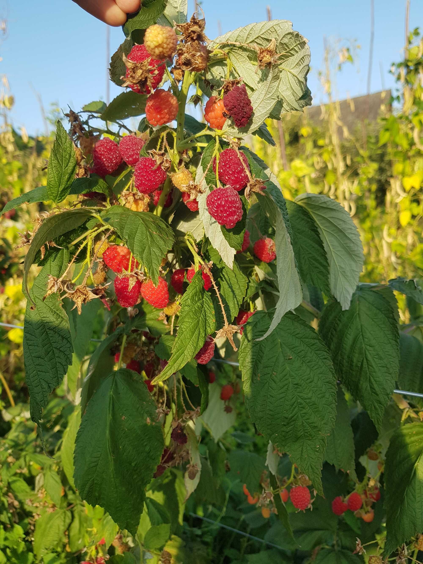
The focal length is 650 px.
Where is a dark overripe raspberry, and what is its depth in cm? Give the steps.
Position in the image: (238, 105)
Opposite edges: (234, 86), (242, 127)
Size in the image = √((242 - 234)² + (127 - 86)²) = 42 px
Real size ≈ 1.9 cm
Depth = focal length × real size / size in the image = 650 × 1.9 / 42 = 29.4 cm
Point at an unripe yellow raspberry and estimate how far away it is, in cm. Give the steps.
Position in the image: (160, 41)
Opposite edges: (150, 26), (171, 56)
Size in the image = √((171 - 150)² + (56 - 26)²) = 37 px
Real size ≈ 1.7 cm
Depth = focal length × real size / size in the image = 650 × 1.7 / 37 = 29.9 cm
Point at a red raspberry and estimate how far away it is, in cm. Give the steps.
Position in the image: (152, 64)
Opposite edges: (140, 45), (150, 91)
Size in the image = √((150 - 140)² + (91 - 45)²) = 47 px
Real size ≈ 2.3 cm
Depth = focal length × real size / size in the image = 650 × 2.3 / 47 = 31.8 cm
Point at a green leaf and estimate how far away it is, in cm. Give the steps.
Position in the image: (289, 387)
Opposite edges: (269, 313), (320, 492)
Size in the image = √((320 - 269)² + (492 - 313)²) = 186 px
Real size ≈ 10.3 cm
Depth = focal length × real size / size in the image = 650 × 10.3 / 186 = 36.0 cm
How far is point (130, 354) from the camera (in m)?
0.404
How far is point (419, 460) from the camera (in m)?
0.397
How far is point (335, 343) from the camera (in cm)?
41.0
